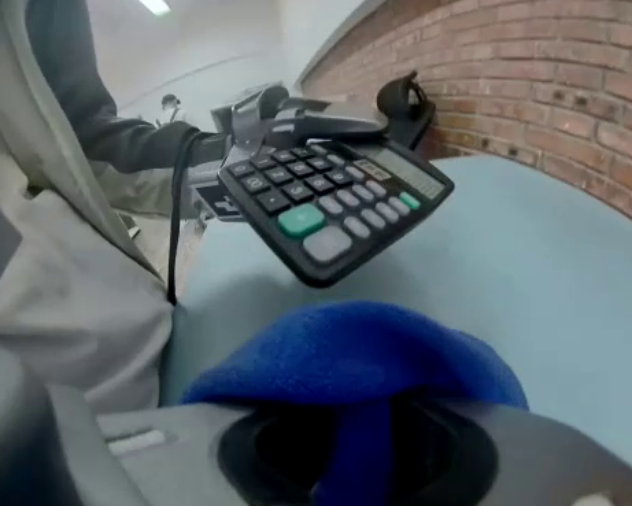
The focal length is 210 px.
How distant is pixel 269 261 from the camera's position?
0.972 ft

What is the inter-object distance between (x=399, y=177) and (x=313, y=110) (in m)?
0.105

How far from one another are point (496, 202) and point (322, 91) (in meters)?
2.387

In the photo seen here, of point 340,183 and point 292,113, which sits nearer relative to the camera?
point 340,183

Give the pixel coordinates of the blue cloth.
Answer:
[354,350]

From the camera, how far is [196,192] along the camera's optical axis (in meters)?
0.199

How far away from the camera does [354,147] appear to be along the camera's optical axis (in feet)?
0.563

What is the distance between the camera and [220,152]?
0.196 meters

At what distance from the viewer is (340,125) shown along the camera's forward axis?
0.559ft

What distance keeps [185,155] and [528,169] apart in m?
0.721

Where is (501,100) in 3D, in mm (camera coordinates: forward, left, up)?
(378, -495, 465)

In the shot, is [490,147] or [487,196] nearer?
[487,196]

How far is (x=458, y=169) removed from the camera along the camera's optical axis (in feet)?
1.347

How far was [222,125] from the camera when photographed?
20.7 centimetres

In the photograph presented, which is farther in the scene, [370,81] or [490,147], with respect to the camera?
[370,81]

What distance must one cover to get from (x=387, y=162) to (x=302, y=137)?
0.083 m

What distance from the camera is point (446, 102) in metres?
0.588

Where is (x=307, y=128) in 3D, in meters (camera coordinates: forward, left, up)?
(0.179, 0.011, 0.113)
